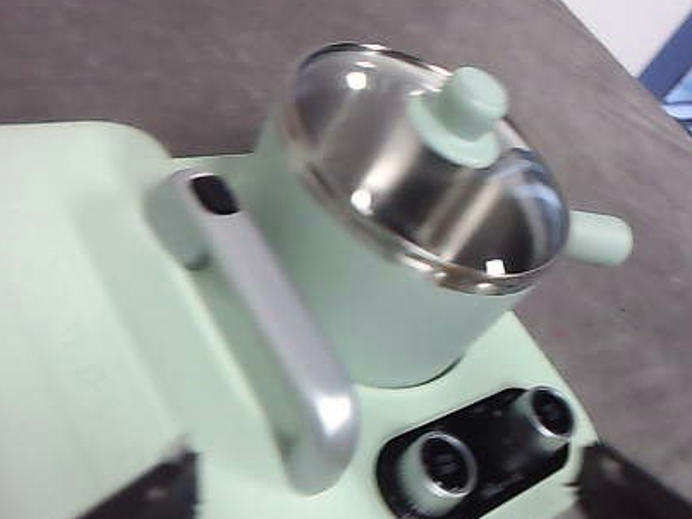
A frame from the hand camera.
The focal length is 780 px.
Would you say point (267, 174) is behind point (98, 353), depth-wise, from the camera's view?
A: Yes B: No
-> A
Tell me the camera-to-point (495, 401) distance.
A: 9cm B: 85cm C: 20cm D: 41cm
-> D
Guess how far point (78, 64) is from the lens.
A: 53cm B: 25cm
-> A
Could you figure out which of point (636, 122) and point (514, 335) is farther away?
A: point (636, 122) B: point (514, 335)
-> A
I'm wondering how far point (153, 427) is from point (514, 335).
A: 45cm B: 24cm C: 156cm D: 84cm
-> B
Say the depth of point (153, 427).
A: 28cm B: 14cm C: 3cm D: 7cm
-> A
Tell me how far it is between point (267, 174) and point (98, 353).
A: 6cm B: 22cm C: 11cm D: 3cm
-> C
